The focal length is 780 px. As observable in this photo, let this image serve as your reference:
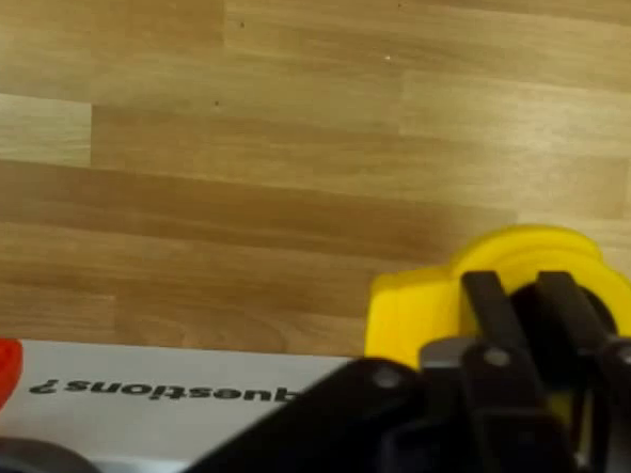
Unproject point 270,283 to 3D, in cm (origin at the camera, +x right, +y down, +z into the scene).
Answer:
(-1.8, 2.0, 33.1)

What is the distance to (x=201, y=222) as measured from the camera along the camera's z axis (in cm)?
32.7

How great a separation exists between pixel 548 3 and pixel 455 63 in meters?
0.04

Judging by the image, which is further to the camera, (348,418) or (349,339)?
(349,339)

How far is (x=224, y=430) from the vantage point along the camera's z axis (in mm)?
248

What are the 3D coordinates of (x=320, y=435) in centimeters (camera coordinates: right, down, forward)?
(0.1, 2.7, 10.6)

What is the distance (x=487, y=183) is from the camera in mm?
321

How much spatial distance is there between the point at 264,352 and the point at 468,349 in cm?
21.3

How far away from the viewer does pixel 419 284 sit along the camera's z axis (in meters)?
0.17

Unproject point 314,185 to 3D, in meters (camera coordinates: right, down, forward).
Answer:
(0.000, -0.021, 0.324)

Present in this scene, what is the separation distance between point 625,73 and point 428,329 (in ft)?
0.64

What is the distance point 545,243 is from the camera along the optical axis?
17.5 cm

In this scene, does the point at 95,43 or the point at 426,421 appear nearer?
the point at 426,421

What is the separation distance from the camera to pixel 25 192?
32.8 centimetres

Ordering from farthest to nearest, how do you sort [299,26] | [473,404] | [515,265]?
[299,26]
[515,265]
[473,404]

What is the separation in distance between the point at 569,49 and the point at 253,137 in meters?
0.13

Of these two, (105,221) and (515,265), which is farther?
(105,221)

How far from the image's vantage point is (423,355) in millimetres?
140

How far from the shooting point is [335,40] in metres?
0.32

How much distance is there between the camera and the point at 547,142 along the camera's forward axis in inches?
12.48

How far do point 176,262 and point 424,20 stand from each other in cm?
14.1

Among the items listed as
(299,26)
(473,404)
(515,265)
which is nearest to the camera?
(473,404)

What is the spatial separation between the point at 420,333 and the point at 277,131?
0.17 m
